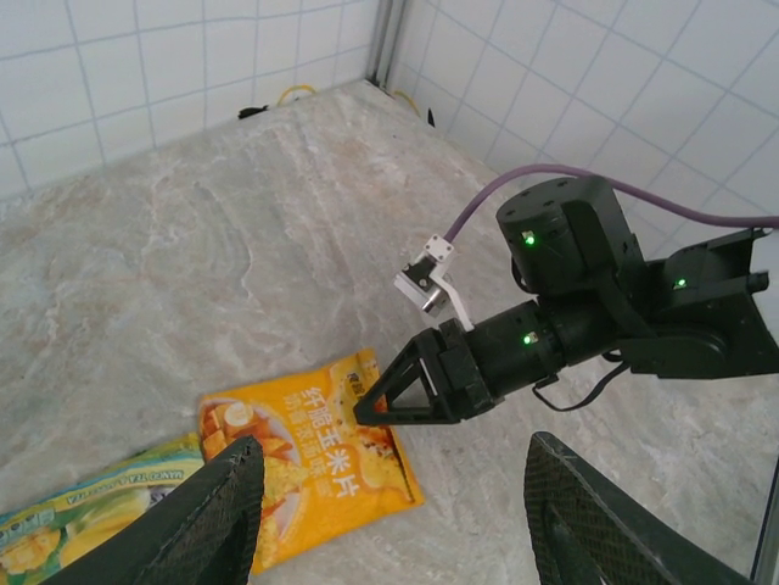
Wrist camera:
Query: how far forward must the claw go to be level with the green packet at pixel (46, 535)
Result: 4.4 inches.
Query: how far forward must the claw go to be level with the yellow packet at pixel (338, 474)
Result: 6.9 inches.
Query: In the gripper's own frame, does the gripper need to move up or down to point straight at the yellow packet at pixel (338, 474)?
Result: Down.
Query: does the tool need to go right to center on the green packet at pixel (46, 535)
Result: No.
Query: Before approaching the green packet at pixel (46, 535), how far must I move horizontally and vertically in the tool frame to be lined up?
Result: 8.0 inches to the left and 7.1 inches down.
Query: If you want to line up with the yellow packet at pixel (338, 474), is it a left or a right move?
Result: Left.
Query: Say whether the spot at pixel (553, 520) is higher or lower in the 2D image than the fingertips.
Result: Lower.
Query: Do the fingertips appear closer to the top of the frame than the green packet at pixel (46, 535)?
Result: Yes.
